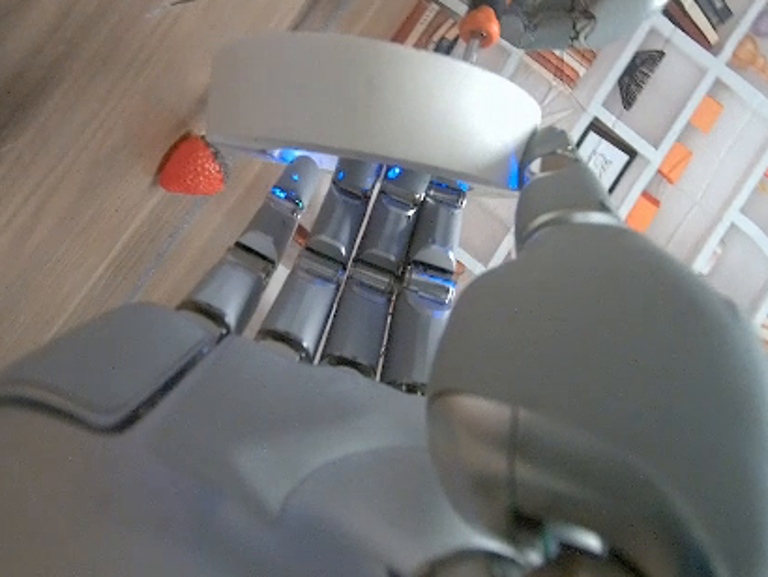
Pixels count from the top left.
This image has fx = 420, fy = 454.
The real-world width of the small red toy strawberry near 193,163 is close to 4.6 cm.
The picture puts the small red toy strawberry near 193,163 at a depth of 30.5 cm.
